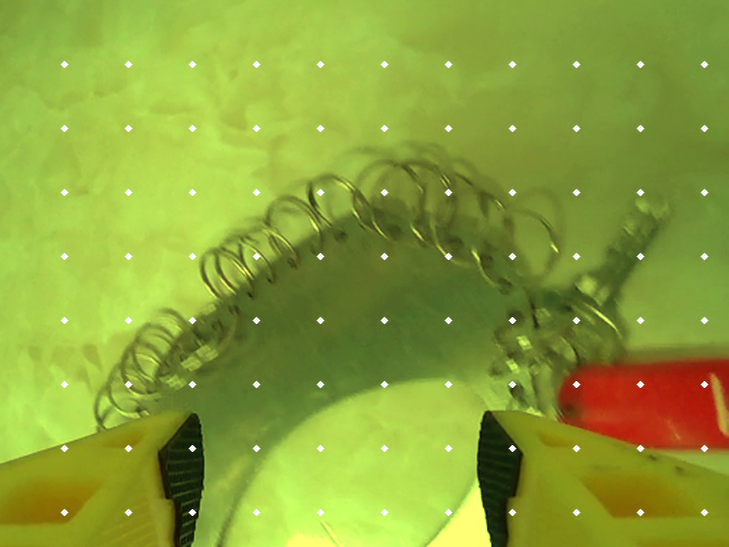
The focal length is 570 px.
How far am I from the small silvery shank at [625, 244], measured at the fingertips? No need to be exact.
Close to 4 inches.
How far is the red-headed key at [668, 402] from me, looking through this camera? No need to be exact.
Close to 5 inches.
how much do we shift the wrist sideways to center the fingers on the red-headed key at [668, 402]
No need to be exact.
It comes to 3 inches to the right.
